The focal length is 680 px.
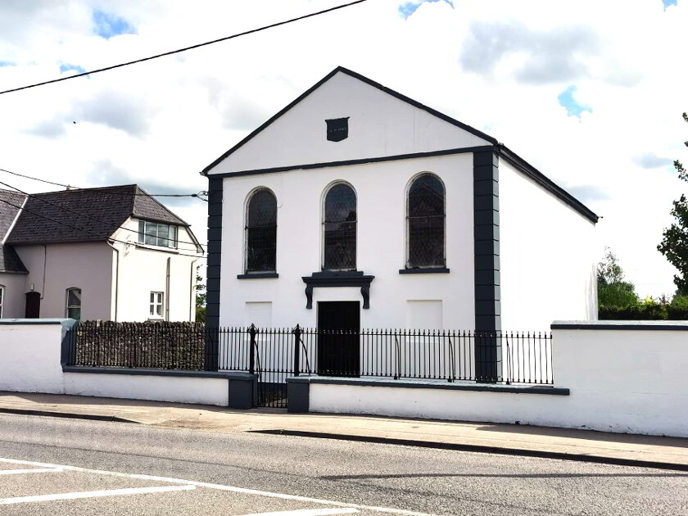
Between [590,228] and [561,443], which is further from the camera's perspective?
[590,228]

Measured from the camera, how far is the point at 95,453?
9.82m

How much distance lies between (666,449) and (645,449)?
33cm

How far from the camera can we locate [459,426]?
1259 centimetres

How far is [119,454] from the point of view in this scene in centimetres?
978

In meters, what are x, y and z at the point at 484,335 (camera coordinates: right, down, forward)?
(3.04, 1.68, 14.73)

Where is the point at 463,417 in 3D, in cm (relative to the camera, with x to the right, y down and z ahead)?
(233, 311, 1328)

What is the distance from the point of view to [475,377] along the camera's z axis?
49.2 ft

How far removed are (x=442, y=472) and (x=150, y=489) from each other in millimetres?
3662

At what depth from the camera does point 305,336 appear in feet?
59.4

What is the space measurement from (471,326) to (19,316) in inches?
939

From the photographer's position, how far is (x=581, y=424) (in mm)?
12391

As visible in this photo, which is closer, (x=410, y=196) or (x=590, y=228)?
(x=410, y=196)

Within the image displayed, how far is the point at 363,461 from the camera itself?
31.2ft

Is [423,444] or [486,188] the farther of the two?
[486,188]

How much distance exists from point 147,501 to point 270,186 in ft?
42.8

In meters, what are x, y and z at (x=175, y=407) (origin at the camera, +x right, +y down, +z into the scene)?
(-3.78, 3.36, 15.26)

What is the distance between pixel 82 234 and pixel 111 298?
3.34 metres

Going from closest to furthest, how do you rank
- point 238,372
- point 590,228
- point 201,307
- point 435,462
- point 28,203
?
point 435,462 < point 238,372 < point 590,228 < point 28,203 < point 201,307

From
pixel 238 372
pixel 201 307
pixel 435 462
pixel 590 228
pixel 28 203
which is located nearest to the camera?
pixel 435 462

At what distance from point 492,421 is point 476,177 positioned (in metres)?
6.14

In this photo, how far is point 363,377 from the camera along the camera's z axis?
15195 mm

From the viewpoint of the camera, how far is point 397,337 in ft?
54.6
